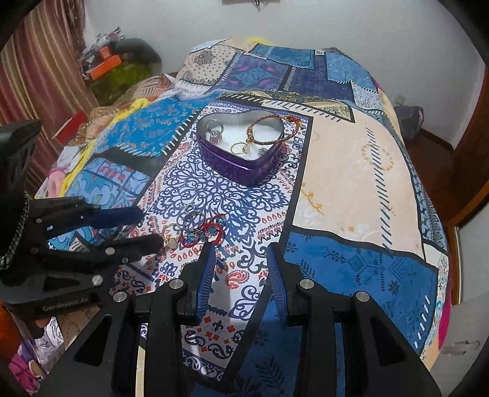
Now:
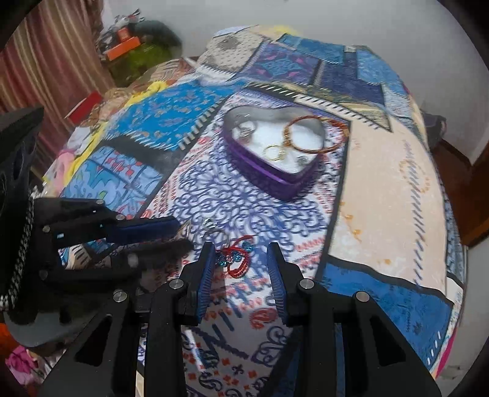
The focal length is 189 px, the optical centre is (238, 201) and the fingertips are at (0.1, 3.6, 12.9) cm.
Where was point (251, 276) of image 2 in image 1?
[224, 245]
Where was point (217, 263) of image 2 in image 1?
[197, 238]
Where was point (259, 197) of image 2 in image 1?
[229, 185]
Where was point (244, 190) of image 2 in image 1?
[217, 181]
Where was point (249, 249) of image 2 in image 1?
[222, 224]
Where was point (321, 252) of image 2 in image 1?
[284, 222]
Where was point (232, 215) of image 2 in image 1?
[207, 200]
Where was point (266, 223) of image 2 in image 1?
[235, 204]
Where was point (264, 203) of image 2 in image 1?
[234, 189]
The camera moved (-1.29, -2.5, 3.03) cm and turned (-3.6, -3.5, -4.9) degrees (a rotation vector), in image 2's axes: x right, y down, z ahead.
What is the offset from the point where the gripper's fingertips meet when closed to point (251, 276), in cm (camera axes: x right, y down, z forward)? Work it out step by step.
Match in image 1: (224, 245)
Lens distortion: too large to triangulate
Depth by eye ≈ 11.9 cm
Right of the camera ≈ 0.8 cm
Down from the camera ≈ 4.9 cm
From the fingertips = (right, down, depth) - fingertips = (0.8, 4.9, 11.9) - (0.1, 3.6, 12.9) = (0.7, 1.3, -1.0) cm
If I closed now, would that point be between the fingertips? yes
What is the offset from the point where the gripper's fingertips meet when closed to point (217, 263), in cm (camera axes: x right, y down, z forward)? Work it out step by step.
Match in image 1: (197, 238)
Lens distortion: small
With the camera's turn undone = (197, 238) rotated by (3.6, 3.5, 4.9) degrees = (207, 222)
Shift in y = 222 - 263 = -41 px
Pixels from centre = 222 - 201 = 21 px
Depth = (focal length · move down - pixels from centre · move ahead) / shift = (189 · (-2.5) - 21 · 3.03) / (-41) = (-472.5 - 63.63) / (-41) = -536.13 / (-41) = 13.1 cm
Right of the camera = (x - centre x) · depth / focal length = (217 - 238) · 13.1 / 189 = -1.5 cm
Down from the camera = (y - centre y) · depth / focal length = (263 - 201) · 13.1 / 189 = 4.3 cm
From the fingertips = (right, down, depth) - fingertips = (-1.5, 4.3, 13.1) - (0.1, 3.6, 12.9) = (-1.6, 0.7, 0.2) cm
If I closed now, would that point be between the fingertips? yes
